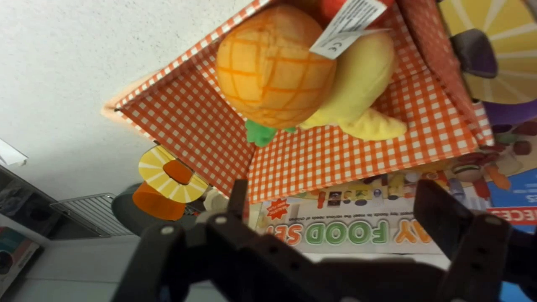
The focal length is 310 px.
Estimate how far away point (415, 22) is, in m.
0.230
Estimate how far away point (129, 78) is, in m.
0.394
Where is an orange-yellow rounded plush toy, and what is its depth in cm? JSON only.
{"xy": [275, 76], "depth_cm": 19.5}
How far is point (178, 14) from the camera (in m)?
0.311
